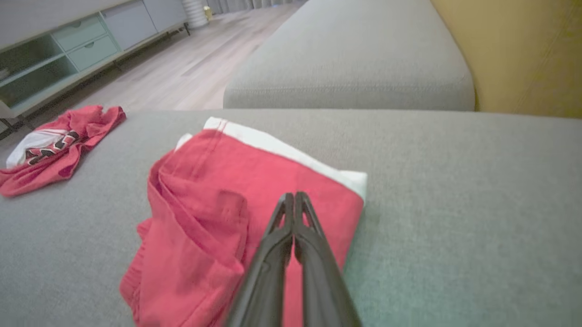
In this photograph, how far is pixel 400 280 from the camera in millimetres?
144

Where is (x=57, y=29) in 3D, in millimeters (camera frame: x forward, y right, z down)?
(1507, -1693, -1104)

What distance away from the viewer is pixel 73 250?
213 millimetres

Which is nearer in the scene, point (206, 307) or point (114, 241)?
point (206, 307)

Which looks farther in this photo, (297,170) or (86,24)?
(86,24)

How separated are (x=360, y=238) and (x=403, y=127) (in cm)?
16.2

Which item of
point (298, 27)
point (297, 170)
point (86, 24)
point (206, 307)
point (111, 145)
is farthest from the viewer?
point (86, 24)

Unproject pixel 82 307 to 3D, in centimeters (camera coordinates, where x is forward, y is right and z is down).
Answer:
(17.3, -17.0, 10.3)

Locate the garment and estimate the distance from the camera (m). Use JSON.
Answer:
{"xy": [218, 213], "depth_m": 0.140}

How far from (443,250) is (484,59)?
1.523 feet

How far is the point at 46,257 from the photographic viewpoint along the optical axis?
0.215 m

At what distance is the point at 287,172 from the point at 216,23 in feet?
11.650

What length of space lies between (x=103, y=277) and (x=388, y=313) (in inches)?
8.93

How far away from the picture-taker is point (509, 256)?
5.62 inches

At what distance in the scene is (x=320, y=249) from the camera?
0.070m

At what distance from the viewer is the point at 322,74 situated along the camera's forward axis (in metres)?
0.467

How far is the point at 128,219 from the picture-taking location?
22.6 centimetres

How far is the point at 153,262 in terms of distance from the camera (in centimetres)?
13.2

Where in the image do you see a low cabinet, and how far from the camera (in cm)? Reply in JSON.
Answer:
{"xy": [68, 41], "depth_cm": 158.0}
